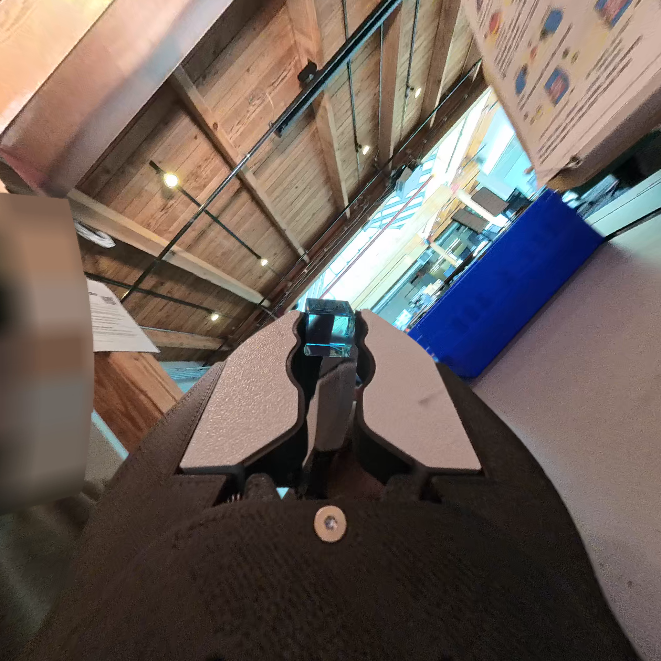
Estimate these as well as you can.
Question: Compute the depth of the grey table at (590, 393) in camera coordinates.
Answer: I'd estimate 0.18 m.

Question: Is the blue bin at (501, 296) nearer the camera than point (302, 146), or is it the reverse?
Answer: Should be the blue bin at (501, 296).

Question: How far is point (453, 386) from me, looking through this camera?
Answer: The depth is 0.08 m.

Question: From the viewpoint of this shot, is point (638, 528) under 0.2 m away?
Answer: Yes.

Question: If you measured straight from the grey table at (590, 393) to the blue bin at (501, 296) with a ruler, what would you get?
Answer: I'd say 0.23 m.

